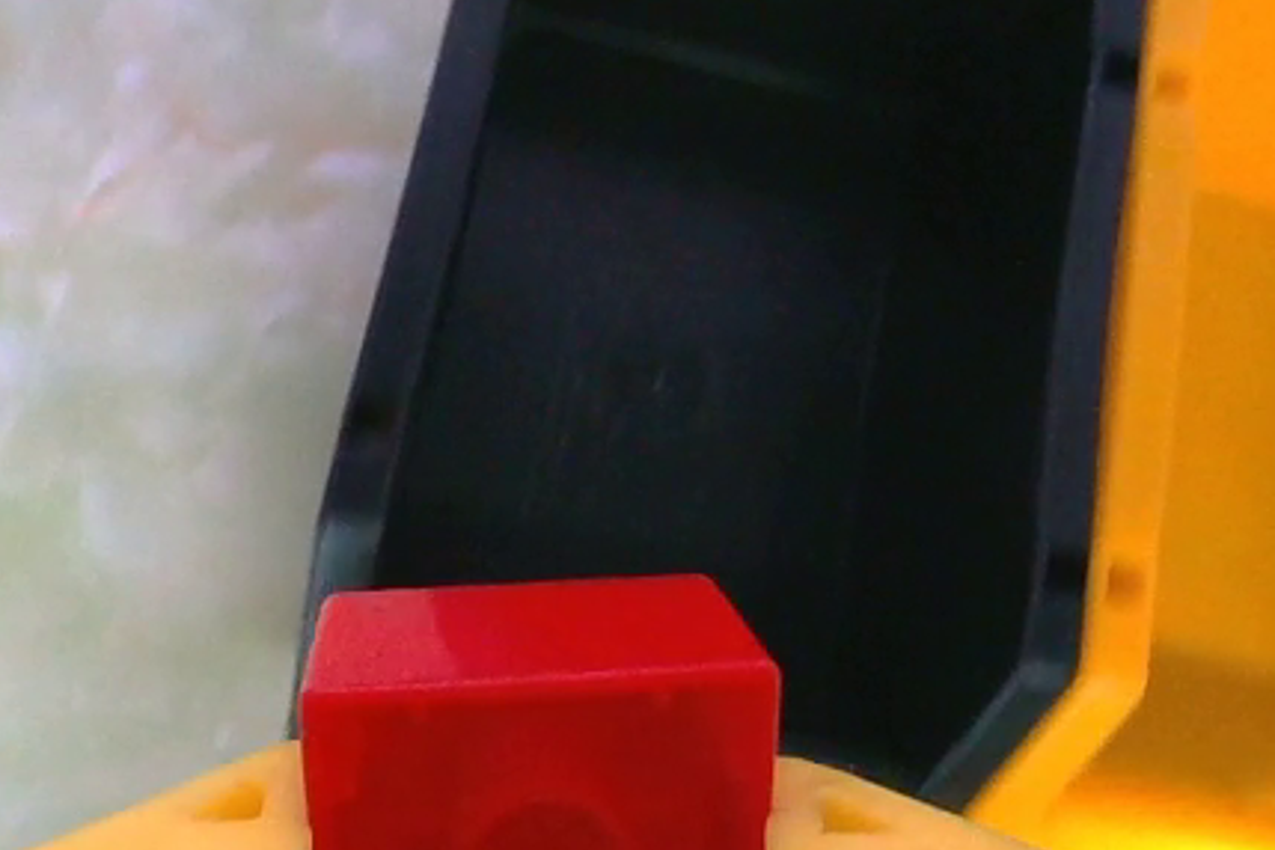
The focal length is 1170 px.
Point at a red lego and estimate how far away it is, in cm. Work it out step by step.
Position in the image: (536, 815)
Endpoints: (313, 836), (762, 836)
Apparent size = 762 − 313 = 449 px
Physical size ≈ 2.8 cm
Distance = focal length × physical size ÷ apparent size = 1170 × 2.8 ÷ 449 = 7.3 cm
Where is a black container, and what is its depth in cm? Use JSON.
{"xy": [426, 265], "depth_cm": 18.0}
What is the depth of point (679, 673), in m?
0.071
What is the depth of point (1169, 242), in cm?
19.8
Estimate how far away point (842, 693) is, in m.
0.243
